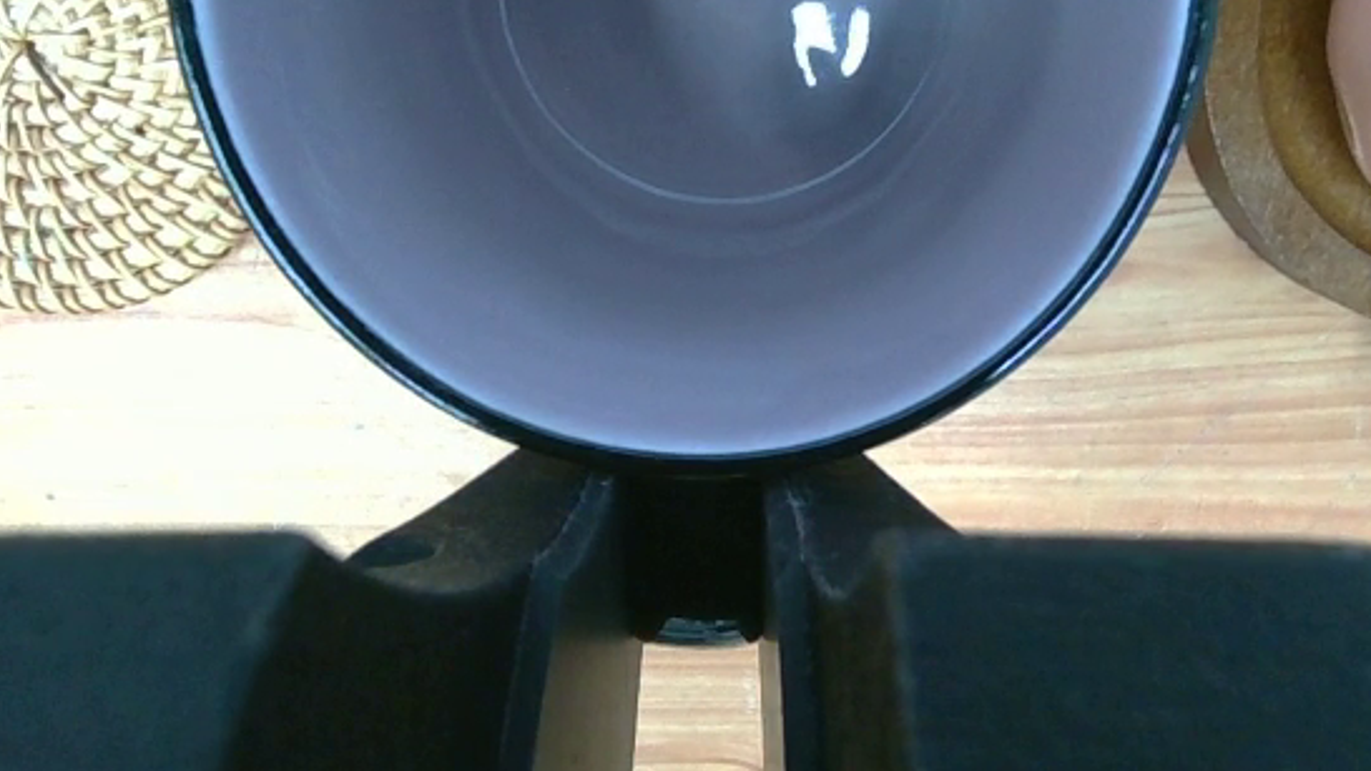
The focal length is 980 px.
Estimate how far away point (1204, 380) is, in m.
0.190
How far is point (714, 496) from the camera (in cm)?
10.3
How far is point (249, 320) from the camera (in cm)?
18.9
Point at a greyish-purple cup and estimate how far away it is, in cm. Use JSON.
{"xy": [691, 36], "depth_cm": 13.0}
